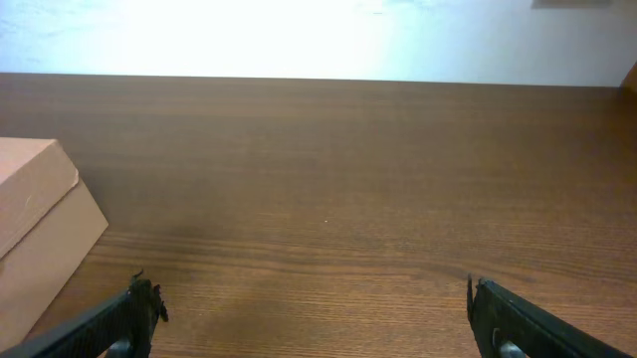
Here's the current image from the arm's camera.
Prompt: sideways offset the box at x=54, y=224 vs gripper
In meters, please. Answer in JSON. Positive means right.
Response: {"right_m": -0.205}

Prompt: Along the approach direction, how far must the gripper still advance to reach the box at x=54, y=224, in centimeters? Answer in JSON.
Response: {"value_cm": 13.9}

